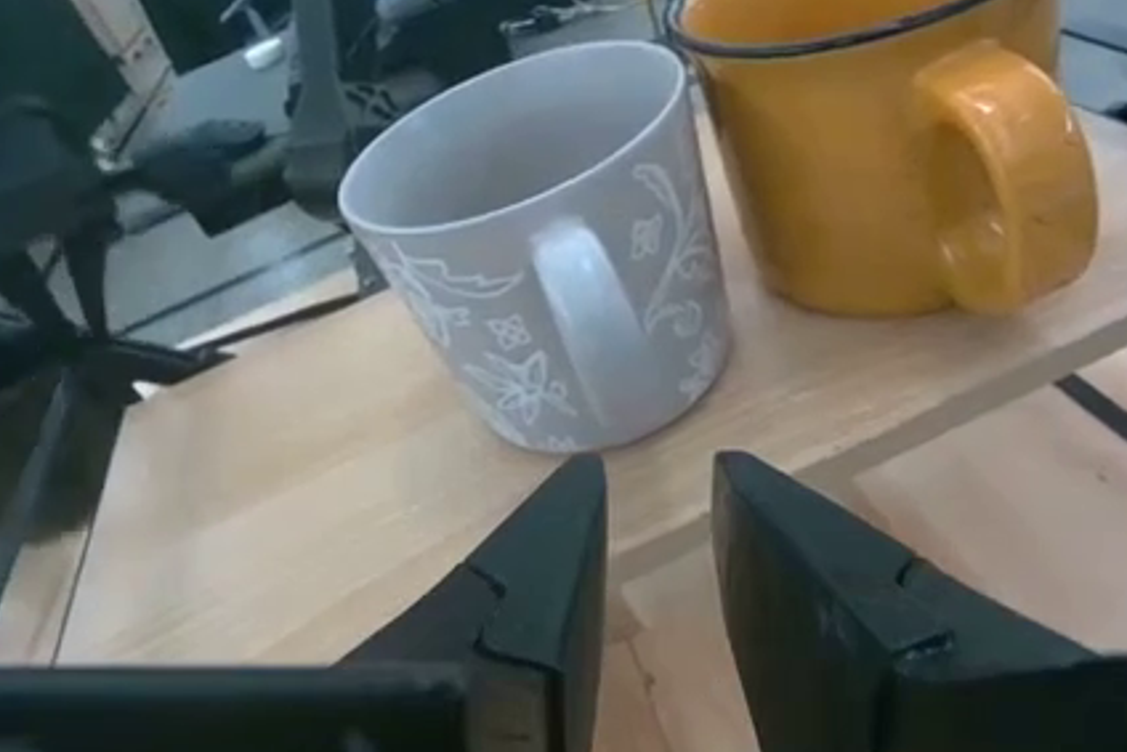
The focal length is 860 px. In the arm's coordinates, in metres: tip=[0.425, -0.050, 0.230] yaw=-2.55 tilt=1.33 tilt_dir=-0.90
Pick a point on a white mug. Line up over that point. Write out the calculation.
White mug: pixel (527, 213)
Where the gripper would land: below the image
Error right in the image ~ -0.024 m
Error up in the image ~ 0.098 m
Image right, in the arm's axes = (cos(yaw), sin(yaw)) = (cos(-2.55), sin(-2.55)) = (-0.830, -0.558)
Image up, in the arm's axes = (-sin(yaw), cos(yaw)) = (0.558, -0.830)
Move = error right * image right + error up * image up = -0.024 * (-0.830, -0.558) + 0.098 * (0.558, -0.830) = (0.075, -0.068) m
Goal = tip + move = (0.425, -0.050) + (0.075, -0.068) = (0.500, -0.118) m
Distance to move = sqrt(0.075**2 + (-0.068)**2) = 0.101 m
Lined up before moving (within 0.02 m)? 0.101 >= 0.02, so no
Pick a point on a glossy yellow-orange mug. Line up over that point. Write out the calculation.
Glossy yellow-orange mug: pixel (870, 33)
Where the gripper would land: below the image
Error right in the image ~ 0.063 m
Error up in the image ~ 0.125 m
Image right, in the arm's axes = (cos(yaw), sin(yaw)) = (cos(-2.55), sin(-2.55)) = (-0.830, -0.558)
Image up, in the arm's axes = (-sin(yaw), cos(yaw)) = (0.558, -0.830)
Move = error right * image right + error up * image up = 0.063 * (-0.830, -0.558) + 0.125 * (0.558, -0.830) = (0.017, -0.139) m
Goal = tip + move = (0.425, -0.050) + (0.017, -0.139) = (0.442, -0.189) m
Distance to move = sqrt(0.017**2 + (-0.139)**2) = 0.140 m
Lined up before moving (within 0.02 m)? 0.140 >= 0.02, so no
